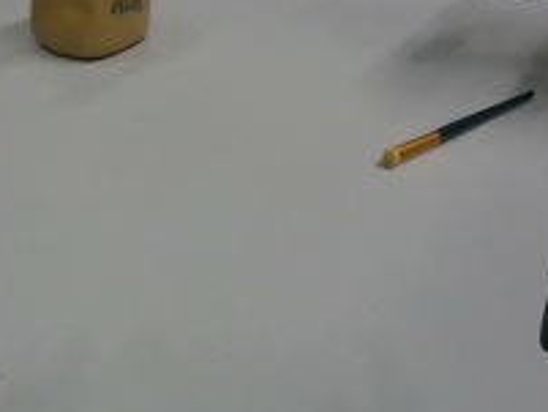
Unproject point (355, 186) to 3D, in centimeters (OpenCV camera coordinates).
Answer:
(3.8, -0.9, 29.4)

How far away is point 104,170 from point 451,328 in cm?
16.7

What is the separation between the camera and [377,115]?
1.178 feet

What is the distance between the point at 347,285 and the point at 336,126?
5.17 inches

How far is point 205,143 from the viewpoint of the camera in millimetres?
311

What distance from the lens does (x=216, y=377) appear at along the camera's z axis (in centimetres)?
19.0

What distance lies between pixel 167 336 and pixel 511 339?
0.403ft

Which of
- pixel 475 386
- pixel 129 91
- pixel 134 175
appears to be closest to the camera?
pixel 475 386

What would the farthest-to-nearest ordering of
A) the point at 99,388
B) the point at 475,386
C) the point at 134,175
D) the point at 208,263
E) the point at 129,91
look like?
1. the point at 129,91
2. the point at 134,175
3. the point at 208,263
4. the point at 475,386
5. the point at 99,388

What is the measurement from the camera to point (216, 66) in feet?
1.29

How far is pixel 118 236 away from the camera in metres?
0.24

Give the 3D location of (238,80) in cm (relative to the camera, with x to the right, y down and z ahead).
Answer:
(-2.4, -8.0, 37.9)

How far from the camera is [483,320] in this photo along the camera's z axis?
0.754 feet

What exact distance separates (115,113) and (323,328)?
7.14 inches

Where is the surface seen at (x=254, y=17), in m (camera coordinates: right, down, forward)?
(-0.017, -0.152, 0.478)

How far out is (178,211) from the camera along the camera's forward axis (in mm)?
259

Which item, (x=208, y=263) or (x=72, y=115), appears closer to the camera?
(x=208, y=263)

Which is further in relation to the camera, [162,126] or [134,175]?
[162,126]

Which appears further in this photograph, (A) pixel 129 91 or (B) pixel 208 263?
(A) pixel 129 91

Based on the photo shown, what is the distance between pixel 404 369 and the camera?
8.06 inches

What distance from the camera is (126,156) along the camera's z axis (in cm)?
29.0

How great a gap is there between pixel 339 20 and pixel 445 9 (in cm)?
11.5

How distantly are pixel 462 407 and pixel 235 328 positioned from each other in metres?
0.08
